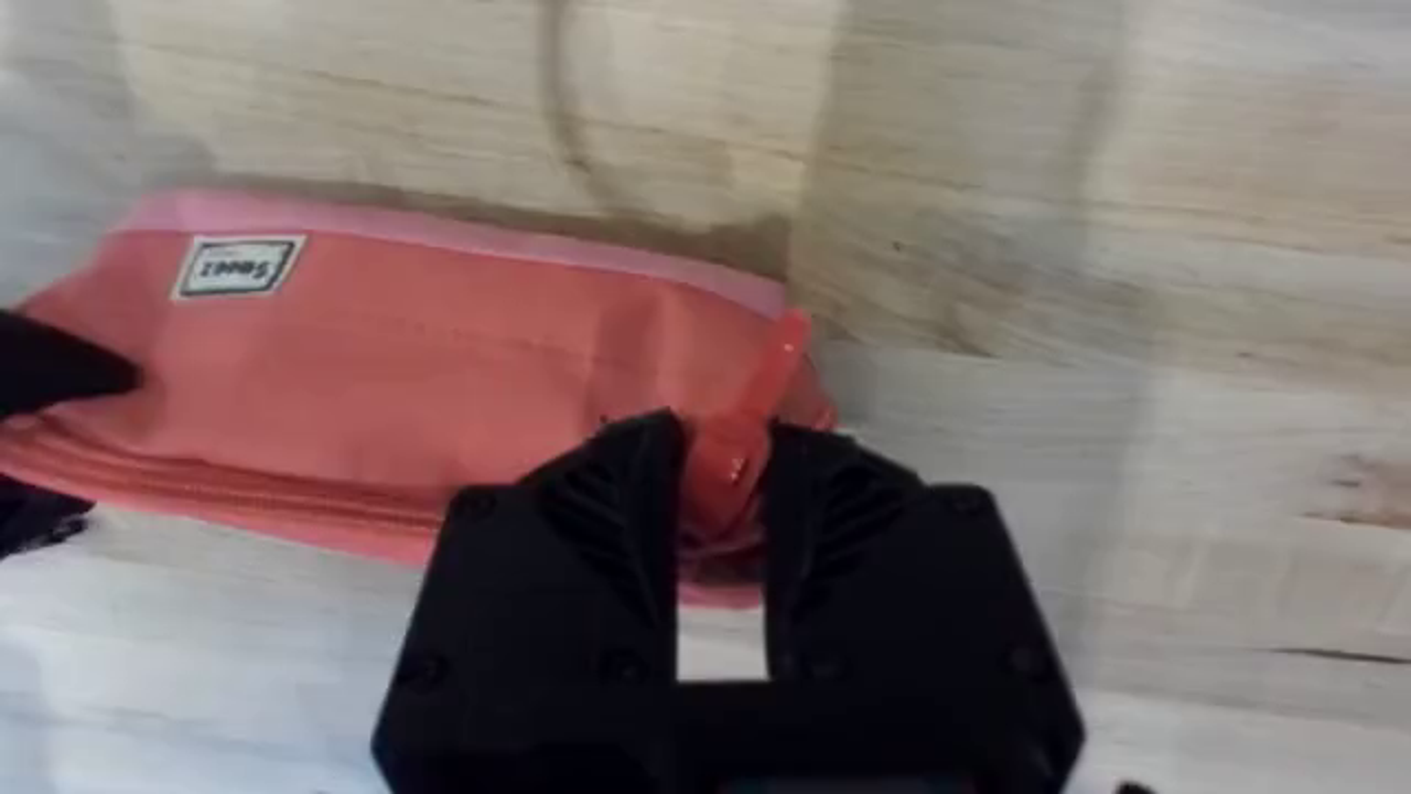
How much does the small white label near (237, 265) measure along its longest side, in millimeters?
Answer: Approximately 29 millimeters.
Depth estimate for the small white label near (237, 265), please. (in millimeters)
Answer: Depth: 231 millimeters.
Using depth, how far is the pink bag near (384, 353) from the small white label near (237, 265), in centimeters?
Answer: I'd say 5.5 centimeters.
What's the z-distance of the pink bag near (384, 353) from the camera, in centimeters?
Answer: It's roughly 21.9 centimeters from the lens.
